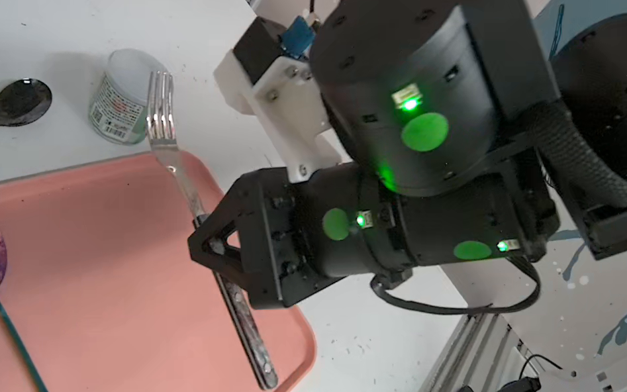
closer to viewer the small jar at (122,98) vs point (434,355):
small jar at (122,98)
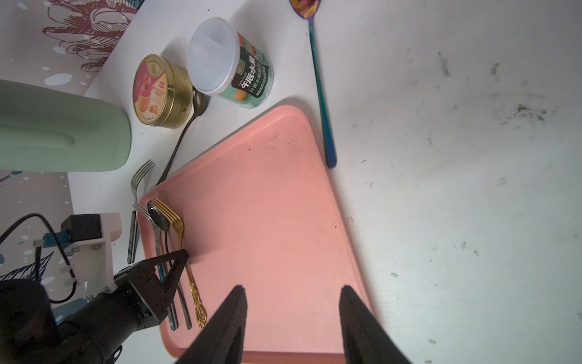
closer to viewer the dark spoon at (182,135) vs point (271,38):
point (271,38)
